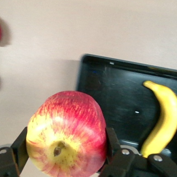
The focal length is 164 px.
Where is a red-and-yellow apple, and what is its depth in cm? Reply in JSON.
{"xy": [66, 133], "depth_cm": 12.2}
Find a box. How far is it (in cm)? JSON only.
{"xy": [111, 93], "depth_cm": 42.5}
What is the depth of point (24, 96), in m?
0.452
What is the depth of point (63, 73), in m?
0.437
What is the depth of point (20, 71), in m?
0.449
